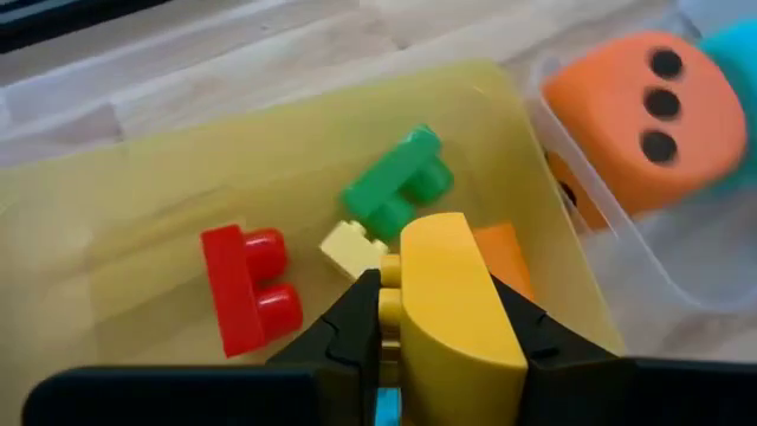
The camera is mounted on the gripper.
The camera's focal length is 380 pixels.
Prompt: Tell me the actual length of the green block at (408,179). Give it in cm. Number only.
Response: 5.8

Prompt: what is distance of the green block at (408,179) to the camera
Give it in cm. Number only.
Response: 21.1

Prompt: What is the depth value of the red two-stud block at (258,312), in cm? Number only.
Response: 18.9

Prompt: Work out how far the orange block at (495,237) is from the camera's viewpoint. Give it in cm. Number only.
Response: 20.2

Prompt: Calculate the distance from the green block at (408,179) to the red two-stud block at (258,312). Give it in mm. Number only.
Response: 104

